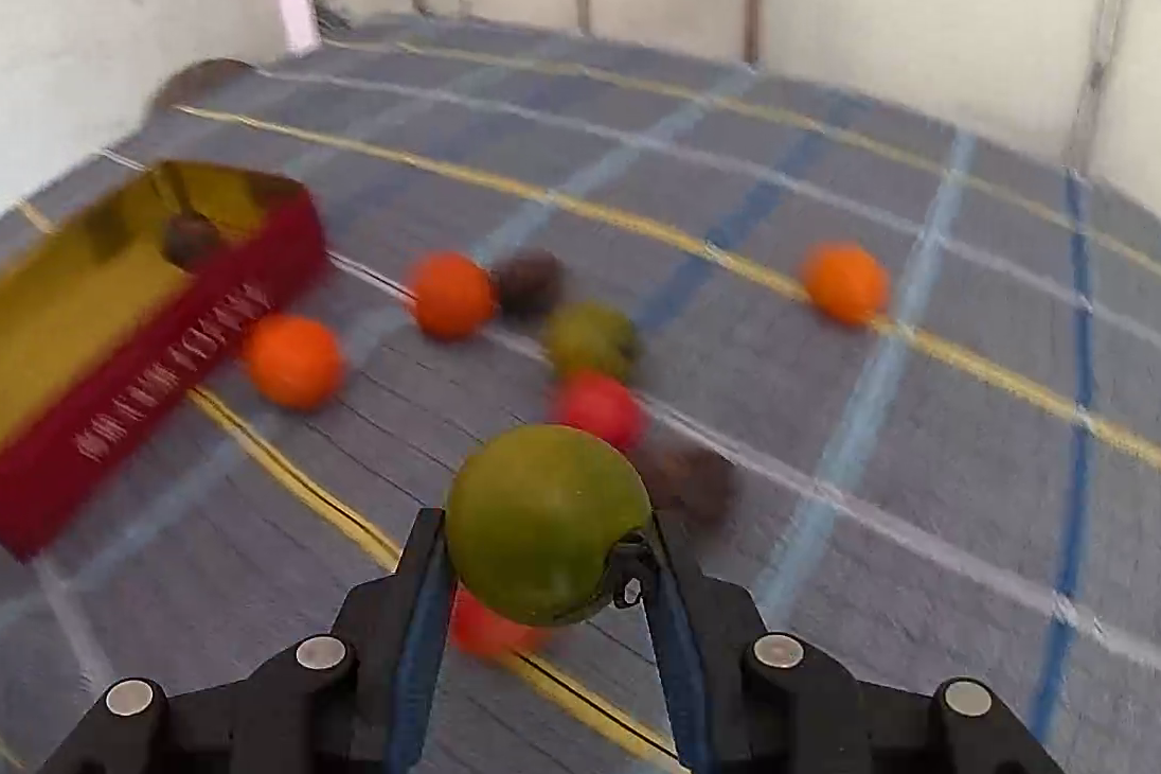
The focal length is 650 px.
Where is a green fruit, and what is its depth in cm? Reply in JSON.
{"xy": [537, 509], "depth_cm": 10.2}
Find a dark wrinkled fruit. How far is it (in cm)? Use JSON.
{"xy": [531, 279], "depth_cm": 28.2}
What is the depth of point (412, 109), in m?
0.512
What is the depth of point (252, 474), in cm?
23.7
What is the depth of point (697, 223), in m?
0.348
